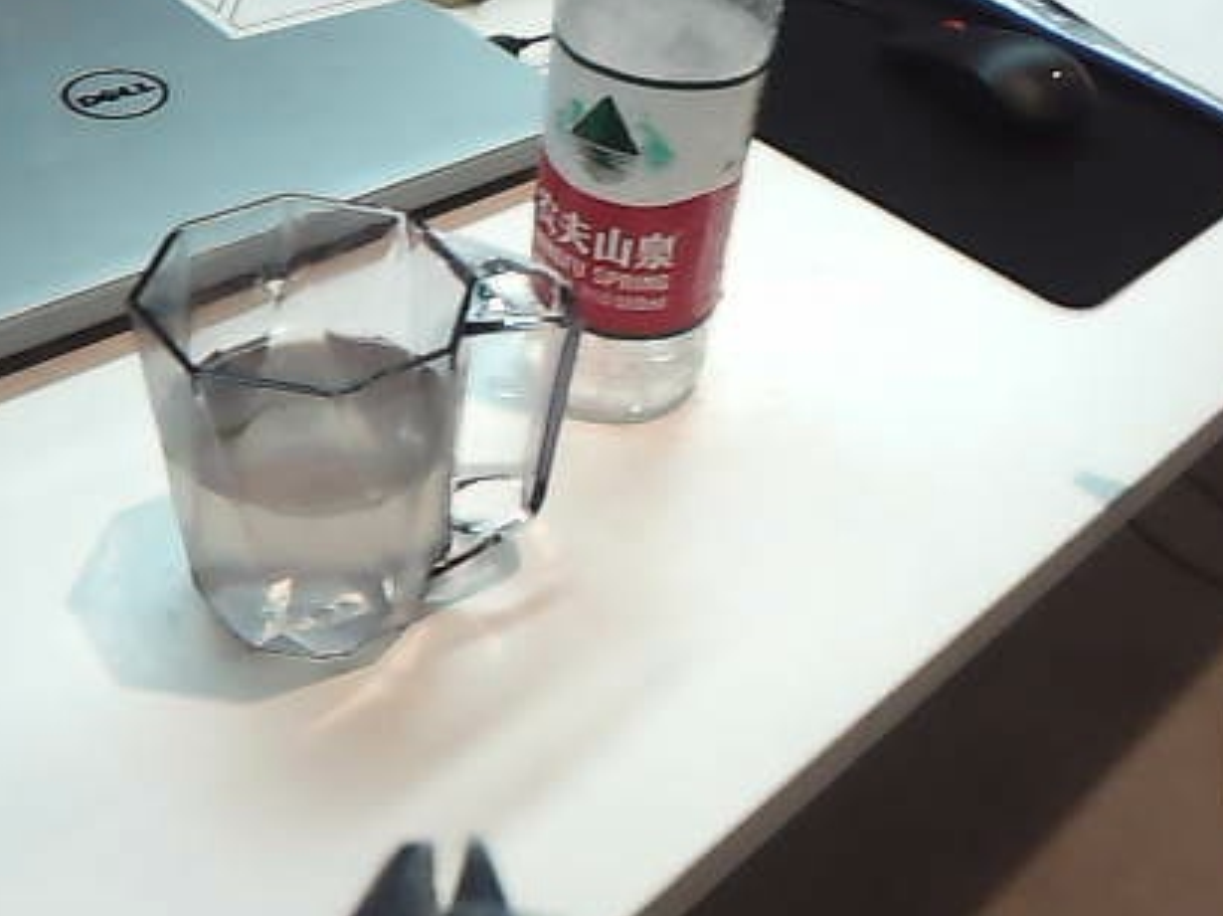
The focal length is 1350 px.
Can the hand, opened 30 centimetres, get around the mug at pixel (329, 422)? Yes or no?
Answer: Yes
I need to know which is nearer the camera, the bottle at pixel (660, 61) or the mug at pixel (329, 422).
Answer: The mug, by the look of it.
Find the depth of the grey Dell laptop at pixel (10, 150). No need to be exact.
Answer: It's 50 centimetres away.
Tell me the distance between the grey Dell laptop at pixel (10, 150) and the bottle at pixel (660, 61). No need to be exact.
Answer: roughly 26 centimetres
